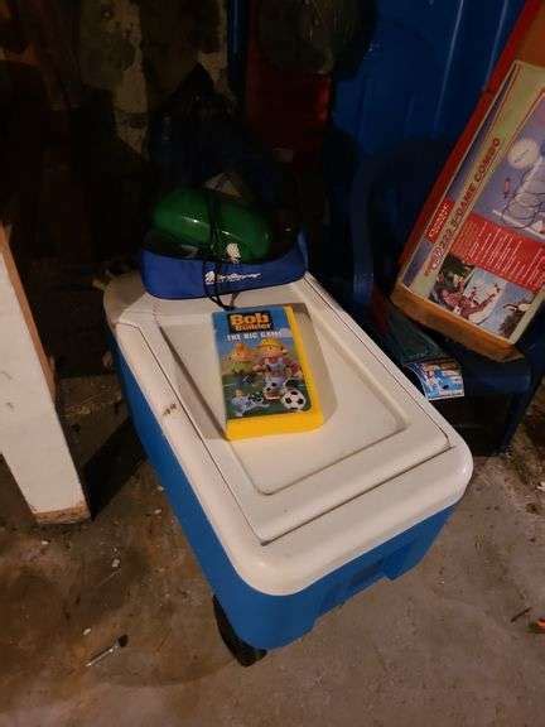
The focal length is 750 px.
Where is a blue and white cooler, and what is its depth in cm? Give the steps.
Location: (287, 482)
Edges: (116, 282), (396, 577)
Size in pixels = sqrt((396 - 116)^2 + (577 - 282)^2) = 407 px
Physical size ≈ 51.6 cm
Distance from the camera = focal length * physical size / size in pixels = 750 * 51.6 / 407 = 95.1 cm
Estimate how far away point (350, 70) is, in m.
1.344
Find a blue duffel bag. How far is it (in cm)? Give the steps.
Location: (217, 274)
Edges: (143, 278), (305, 269)
Size in pixels = sqrt((305 - 143)^2 + (278 - 269)^2) = 162 px
Physical size ≈ 24.6 cm
Distance from the camera = focal length * physical size / size in pixels = 750 * 24.6 / 162 = 113.9 cm
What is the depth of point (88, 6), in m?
1.339
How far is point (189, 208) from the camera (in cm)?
117.5
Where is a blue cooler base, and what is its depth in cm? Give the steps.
Location: (223, 576)
Edges: (117, 371), (347, 598)
Size in pixels = sqrt((347 - 117)^2 + (598 - 371)^2) = 323 px
Physical size ≈ 41.5 cm
Distance from the camera = focal length * physical size / size in pixels = 750 * 41.5 / 323 = 96.4 cm
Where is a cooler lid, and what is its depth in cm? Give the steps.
Location: (300, 460)
Edges: (106, 306), (416, 475)
Size in pixels = sqrt((416 - 106)^2 + (475 - 306)^2) = 353 px
Physical size ≈ 46.6 cm
Distance from the camera = focal length * physical size / size in pixels = 750 * 46.6 / 353 = 99.0 cm
